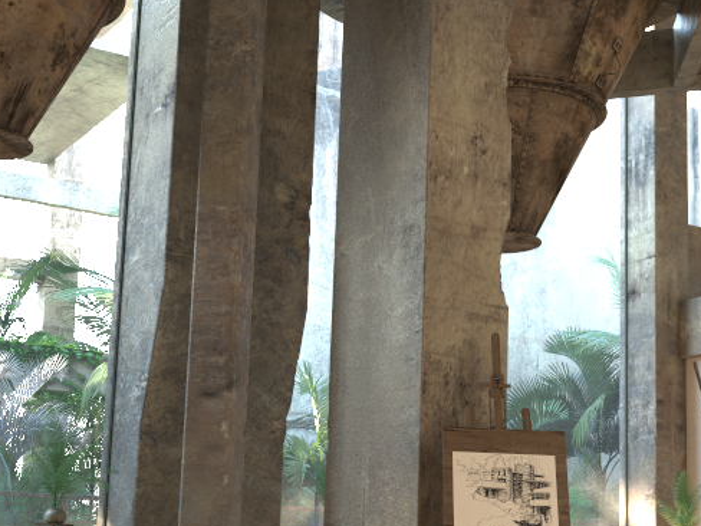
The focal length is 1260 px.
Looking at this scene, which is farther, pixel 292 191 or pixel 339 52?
pixel 339 52

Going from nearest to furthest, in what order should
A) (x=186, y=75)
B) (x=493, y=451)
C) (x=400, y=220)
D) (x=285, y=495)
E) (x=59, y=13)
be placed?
1. (x=493, y=451)
2. (x=400, y=220)
3. (x=59, y=13)
4. (x=186, y=75)
5. (x=285, y=495)

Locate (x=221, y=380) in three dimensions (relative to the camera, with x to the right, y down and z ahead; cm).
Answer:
(-84, 77, 822)

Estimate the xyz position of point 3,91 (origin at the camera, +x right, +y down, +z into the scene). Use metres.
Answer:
(-2.43, -1.20, 8.98)

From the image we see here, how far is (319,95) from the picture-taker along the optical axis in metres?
50.7

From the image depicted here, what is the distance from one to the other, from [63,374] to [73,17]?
3858 cm

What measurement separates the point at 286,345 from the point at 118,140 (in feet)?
50.9

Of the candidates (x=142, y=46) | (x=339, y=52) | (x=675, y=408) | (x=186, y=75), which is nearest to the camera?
(x=186, y=75)

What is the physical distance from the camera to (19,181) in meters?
46.7

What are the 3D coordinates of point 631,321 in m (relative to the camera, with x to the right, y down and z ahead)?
(3.53, 0.74, 15.78)

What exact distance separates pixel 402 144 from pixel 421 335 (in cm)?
126

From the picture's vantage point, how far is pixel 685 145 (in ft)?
53.1

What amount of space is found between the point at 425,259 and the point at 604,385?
51.6 m

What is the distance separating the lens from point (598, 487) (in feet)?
179

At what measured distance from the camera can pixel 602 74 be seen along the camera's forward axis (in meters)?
11.3

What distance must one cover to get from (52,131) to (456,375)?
47.0 metres

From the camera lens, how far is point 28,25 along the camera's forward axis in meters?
8.94

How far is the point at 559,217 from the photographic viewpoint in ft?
198

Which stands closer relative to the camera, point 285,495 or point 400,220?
point 400,220

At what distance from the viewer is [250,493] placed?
10785mm

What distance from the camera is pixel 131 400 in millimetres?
10637

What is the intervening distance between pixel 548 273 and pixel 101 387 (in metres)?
22.2

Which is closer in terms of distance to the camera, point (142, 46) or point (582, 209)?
point (142, 46)
